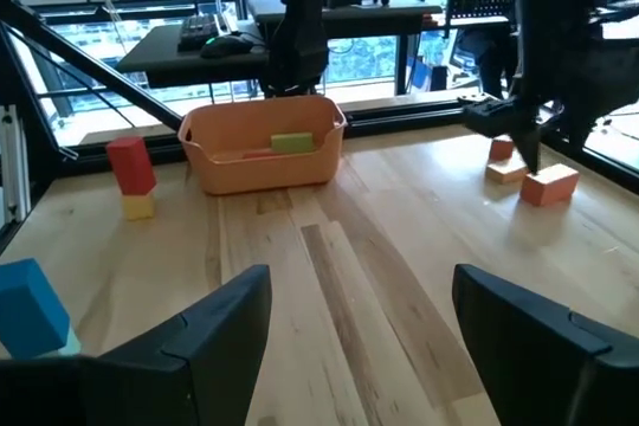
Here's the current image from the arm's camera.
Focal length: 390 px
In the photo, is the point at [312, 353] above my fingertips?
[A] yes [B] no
B
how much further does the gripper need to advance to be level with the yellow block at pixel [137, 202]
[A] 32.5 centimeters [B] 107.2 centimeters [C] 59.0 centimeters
A
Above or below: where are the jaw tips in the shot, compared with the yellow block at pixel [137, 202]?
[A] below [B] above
A
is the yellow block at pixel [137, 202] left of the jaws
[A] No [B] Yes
B
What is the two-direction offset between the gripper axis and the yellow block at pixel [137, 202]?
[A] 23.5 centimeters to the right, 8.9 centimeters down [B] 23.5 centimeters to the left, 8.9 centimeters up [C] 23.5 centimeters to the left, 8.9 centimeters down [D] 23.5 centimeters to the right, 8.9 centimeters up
C
